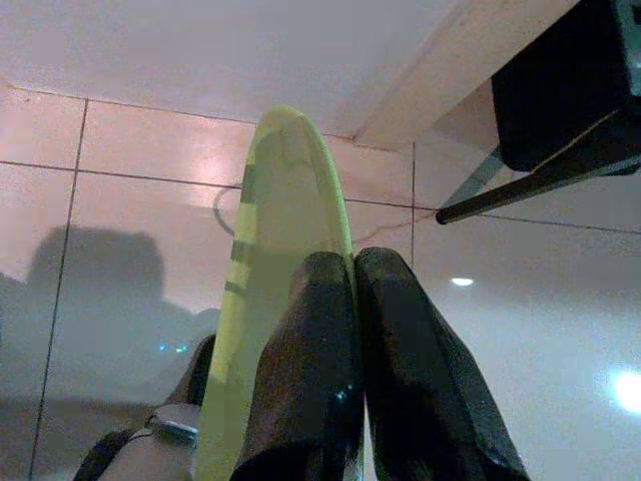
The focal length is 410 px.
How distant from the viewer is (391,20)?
435mm

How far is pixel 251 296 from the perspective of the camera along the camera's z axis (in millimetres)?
209

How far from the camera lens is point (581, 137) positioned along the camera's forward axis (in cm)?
65.7

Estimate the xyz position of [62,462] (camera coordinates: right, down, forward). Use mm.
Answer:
(-359, 316, 561)

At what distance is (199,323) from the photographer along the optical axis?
60.8 cm

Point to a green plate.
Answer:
(281, 252)

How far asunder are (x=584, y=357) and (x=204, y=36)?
0.834m

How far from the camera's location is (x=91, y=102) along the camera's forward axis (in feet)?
2.011

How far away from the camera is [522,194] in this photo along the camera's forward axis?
0.521 meters

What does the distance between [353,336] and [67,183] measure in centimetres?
65.7

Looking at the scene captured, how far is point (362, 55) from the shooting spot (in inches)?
19.57

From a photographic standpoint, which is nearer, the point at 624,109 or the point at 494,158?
the point at 624,109

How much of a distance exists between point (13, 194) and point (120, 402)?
33.7 centimetres

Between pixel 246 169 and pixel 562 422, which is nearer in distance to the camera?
pixel 246 169

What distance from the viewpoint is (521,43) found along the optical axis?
1.493 feet

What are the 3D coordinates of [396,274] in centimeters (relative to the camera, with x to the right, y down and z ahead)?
(1.5, 0.8, 8.0)

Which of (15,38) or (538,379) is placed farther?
(538,379)

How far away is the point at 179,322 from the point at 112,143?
0.951 feet
